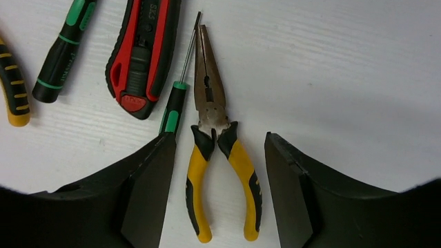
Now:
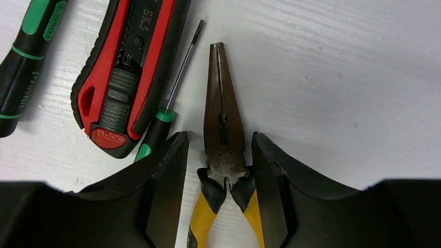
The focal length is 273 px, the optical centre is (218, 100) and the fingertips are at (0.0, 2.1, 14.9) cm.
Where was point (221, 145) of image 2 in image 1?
[207, 102]
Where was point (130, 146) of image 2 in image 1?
[150, 107]
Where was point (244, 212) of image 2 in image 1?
[228, 158]
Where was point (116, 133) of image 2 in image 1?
[138, 97]
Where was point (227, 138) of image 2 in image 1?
[211, 96]
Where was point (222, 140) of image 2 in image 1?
[208, 98]
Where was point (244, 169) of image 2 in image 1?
[226, 122]
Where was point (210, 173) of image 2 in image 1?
[200, 126]
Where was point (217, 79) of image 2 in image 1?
[201, 50]
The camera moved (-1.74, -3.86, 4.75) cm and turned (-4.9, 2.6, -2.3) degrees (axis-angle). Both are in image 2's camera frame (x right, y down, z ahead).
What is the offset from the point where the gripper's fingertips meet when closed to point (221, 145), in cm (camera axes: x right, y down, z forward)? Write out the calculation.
Same point in image 1: (207, 102)
Lens distortion: small
Without the rotation = (207, 102) rotated by (4.9, -2.6, 2.3) degrees = (195, 78)
Shift in y = 78 - 145 = -67 px
Pixels from centre = 78 - 100 = -22 px
Depth = (focal length × move down - pixels from centre × move ahead) / shift = (273 × (-3.86) - (-22) × 4.75) / (-67) = (-1053.78 - (-104.5)) / (-67) = -949.28 / (-67) = 14.2 cm
Right of the camera = (x - centre x) × depth / focal length = (221 - 218) × 14.2 / 273 = 0.2 cm
Down from the camera = (y - centre y) × depth / focal length = (145 - 100) × 14.2 / 273 = 2.3 cm
Offset = (right, down, depth) - fingertips = (0.2, 2.3, 14.2) - (0.0, 2.1, 14.9) = (0.2, 0.2, -0.7) cm
Between the fingers? yes
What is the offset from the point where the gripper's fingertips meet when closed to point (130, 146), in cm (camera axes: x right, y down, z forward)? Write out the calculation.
Same point in image 1: (150, 107)
Lens distortion: small
Without the rotation = (150, 107) rotated by (4.9, -2.6, 2.3) degrees = (137, 81)
Shift in y = 81 - 146 = -65 px
Pixels from centre = 81 - 100 = -19 px
Depth = (focal length × move down - pixels from centre × move ahead) / shift = (273 × (-3.86) - (-19) × 4.75) / (-65) = (-1053.78 - (-90.25)) / (-65) = -963.53 / (-65) = 14.8 cm
Right of the camera = (x - centre x) × depth / focal length = (130 - 218) × 14.8 / 273 = -4.8 cm
Down from the camera = (y - centre y) × depth / focal length = (146 - 100) × 14.8 / 273 = 2.5 cm
Offset = (right, down, depth) - fingertips = (-4.8, 2.5, 14.8) - (0.0, 2.1, 14.9) = (-4.8, 0.4, -0.1) cm
Between the fingers? maybe
